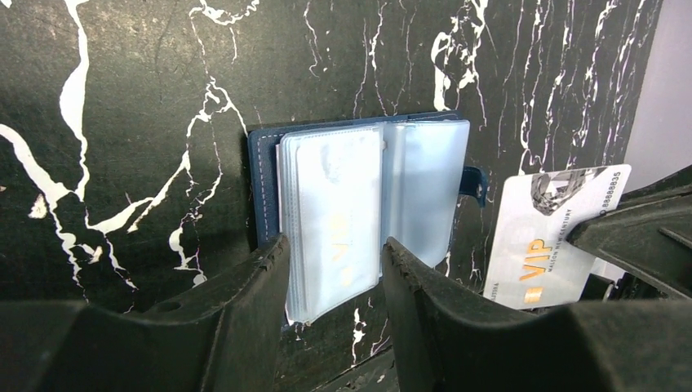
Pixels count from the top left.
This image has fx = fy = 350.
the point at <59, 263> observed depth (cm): 11.9
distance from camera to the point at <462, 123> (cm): 21.2
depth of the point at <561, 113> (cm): 36.8
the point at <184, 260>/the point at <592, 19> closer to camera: point at <184, 260>
